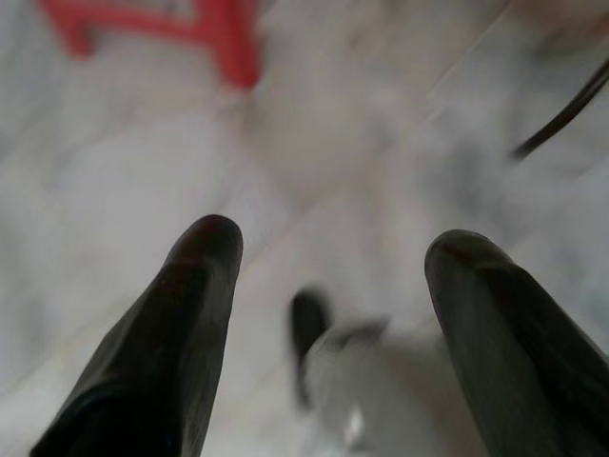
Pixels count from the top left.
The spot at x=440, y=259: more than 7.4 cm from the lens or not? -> yes
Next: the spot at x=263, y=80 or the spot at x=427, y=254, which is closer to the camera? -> the spot at x=427, y=254
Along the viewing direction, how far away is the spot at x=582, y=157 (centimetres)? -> 77.2 cm
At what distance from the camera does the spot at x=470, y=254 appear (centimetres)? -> 8.6 cm
